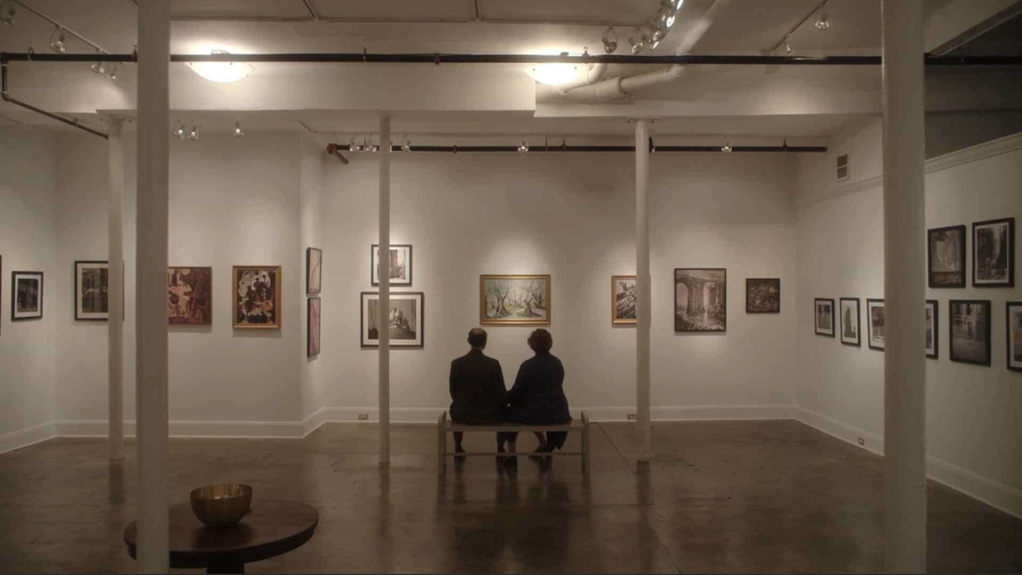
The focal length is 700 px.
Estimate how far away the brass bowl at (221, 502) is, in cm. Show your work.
Opposite edges: (189, 502), (252, 502)
True size ≈ 40.3 cm
Apparent size = 252 − 189 = 63 px
Distance = focal length × true size ÷ apparent size = 700 × 40.3 ÷ 63 = 447.8 cm
